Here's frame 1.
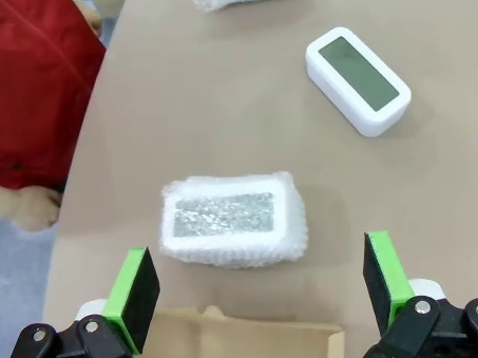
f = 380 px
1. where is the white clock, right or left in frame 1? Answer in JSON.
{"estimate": "right"}
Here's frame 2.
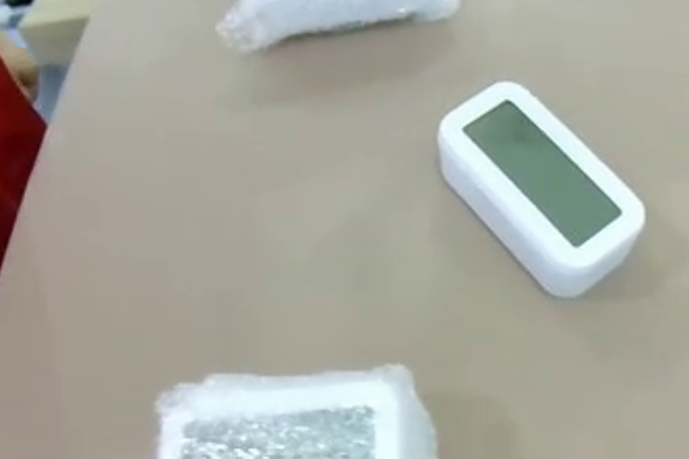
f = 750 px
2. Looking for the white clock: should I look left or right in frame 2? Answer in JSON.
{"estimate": "right"}
